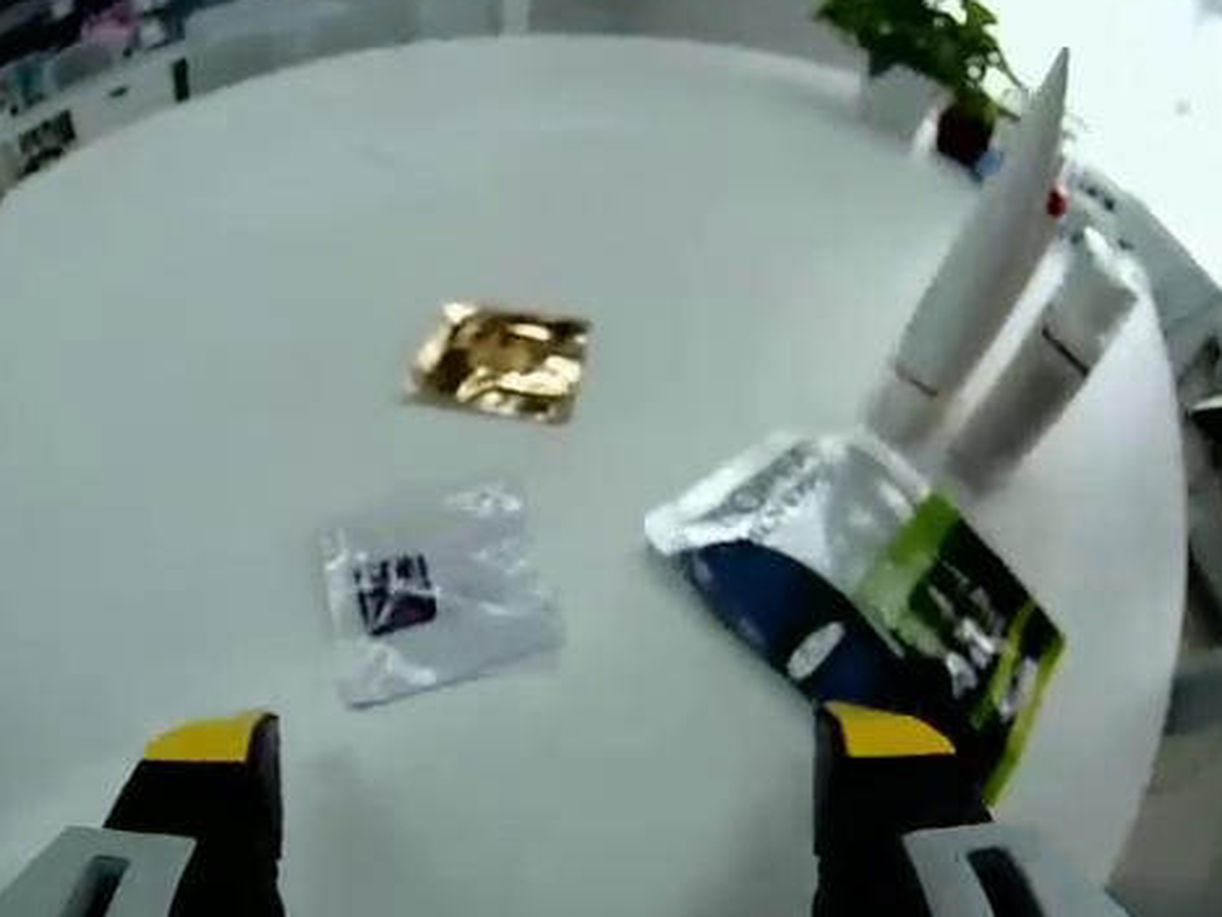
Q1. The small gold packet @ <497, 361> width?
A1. ~6.6 cm.

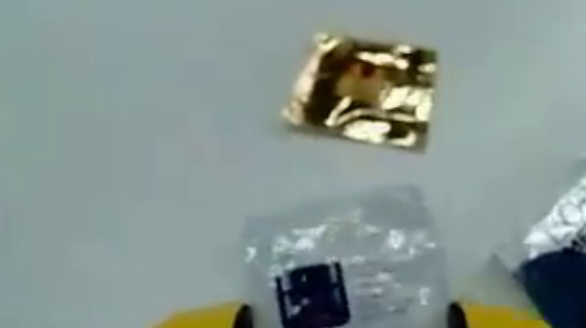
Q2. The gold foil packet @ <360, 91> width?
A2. ~6.4 cm.

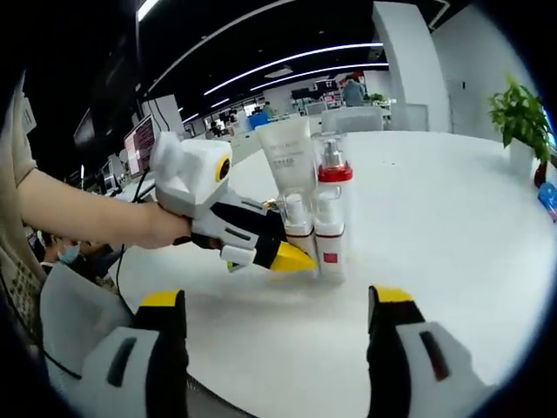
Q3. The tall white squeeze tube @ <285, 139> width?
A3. ~5.1 cm.

